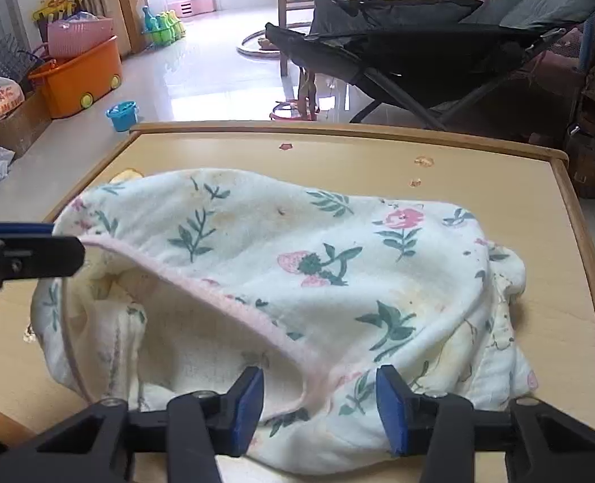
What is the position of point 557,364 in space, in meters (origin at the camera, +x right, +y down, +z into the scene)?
(0.152, 0.070, 0.204)

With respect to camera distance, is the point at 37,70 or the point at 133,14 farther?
the point at 133,14

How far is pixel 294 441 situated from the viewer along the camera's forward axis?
17.4cm

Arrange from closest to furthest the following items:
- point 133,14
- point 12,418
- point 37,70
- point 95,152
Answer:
1. point 12,418
2. point 95,152
3. point 37,70
4. point 133,14

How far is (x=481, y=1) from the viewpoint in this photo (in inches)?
39.08

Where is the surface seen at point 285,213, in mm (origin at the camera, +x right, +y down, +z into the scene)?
(-6, -14, 212)

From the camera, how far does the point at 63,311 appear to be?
161 millimetres

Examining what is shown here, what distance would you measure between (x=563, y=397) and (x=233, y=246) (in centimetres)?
19.8

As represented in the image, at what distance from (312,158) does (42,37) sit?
261.8 centimetres

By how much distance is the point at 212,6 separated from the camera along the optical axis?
147.52 inches

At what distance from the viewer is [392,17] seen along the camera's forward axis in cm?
107.3

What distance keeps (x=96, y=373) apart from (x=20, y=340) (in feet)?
0.533

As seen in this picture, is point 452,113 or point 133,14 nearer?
point 452,113

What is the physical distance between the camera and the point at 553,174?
34.6 cm

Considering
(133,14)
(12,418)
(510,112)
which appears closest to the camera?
(12,418)

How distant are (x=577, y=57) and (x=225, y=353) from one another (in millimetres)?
1493

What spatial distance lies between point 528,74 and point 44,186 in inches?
70.11

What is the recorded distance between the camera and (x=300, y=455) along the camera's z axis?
0.172m

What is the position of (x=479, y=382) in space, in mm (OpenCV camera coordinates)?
(82, 63, 168)

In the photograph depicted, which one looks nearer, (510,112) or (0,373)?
(0,373)

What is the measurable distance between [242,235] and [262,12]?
379.8cm

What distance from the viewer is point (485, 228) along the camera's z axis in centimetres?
29.6

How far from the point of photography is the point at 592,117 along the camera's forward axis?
0.944 m
